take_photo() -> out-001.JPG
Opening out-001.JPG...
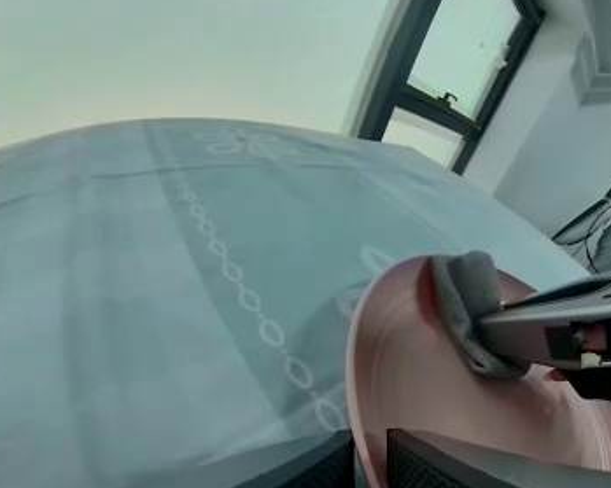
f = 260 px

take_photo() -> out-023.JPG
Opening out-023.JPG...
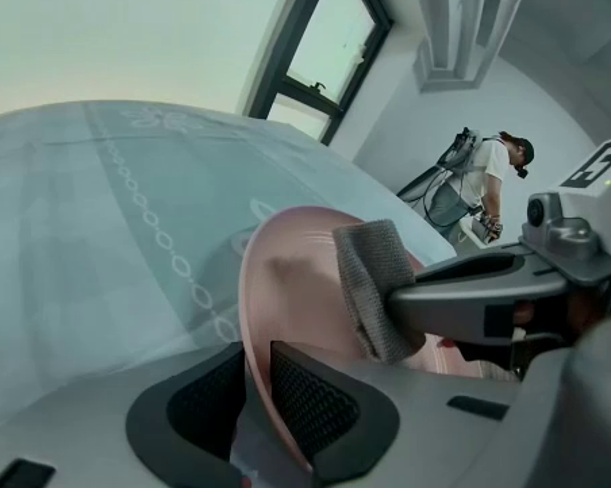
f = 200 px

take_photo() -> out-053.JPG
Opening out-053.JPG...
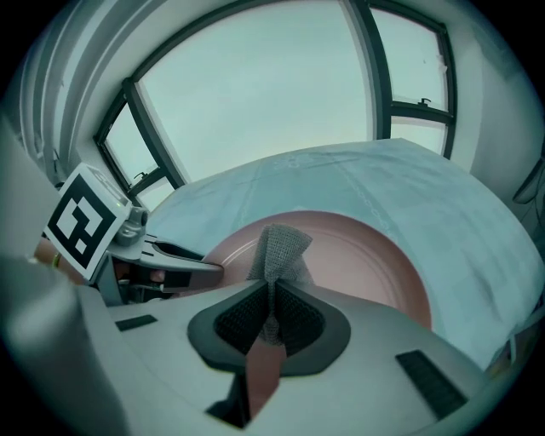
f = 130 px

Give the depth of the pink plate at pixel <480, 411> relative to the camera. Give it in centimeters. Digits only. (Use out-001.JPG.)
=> 11.2
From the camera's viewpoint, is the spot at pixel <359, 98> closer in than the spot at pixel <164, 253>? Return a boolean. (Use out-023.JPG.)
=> False
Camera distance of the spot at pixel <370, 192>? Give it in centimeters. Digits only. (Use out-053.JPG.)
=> 21.8
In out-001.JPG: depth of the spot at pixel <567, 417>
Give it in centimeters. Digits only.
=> 10.0
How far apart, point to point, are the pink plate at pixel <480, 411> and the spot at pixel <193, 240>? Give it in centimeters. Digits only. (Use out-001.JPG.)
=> 22.5
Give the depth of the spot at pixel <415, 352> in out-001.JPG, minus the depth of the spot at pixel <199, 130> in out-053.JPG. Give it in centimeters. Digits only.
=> -63.9
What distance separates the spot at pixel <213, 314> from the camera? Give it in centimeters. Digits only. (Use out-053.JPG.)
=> 5.2
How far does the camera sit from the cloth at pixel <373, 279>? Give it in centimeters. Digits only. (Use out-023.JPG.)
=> 13.5
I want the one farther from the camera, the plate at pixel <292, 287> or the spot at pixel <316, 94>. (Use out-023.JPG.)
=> spot at pixel <316, 94>
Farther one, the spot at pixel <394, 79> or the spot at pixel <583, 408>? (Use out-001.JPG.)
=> spot at pixel <394, 79>
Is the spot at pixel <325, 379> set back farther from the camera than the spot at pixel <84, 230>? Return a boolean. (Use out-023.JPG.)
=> False
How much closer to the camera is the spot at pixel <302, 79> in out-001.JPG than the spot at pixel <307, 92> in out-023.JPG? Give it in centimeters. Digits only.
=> 24.3
